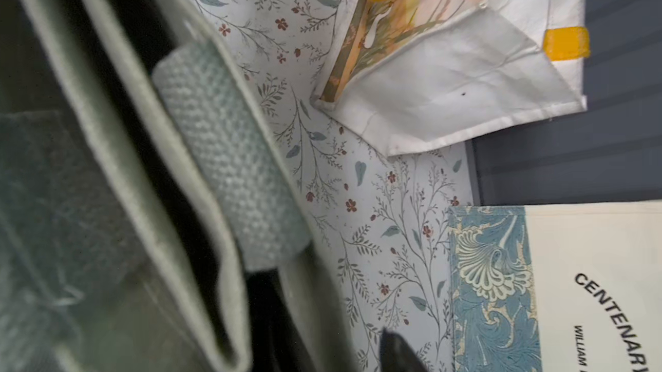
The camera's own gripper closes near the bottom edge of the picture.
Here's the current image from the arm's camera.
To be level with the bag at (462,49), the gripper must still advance 23.9 cm.
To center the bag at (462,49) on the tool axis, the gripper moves 13.7 cm to the right and 3.3 cm up.
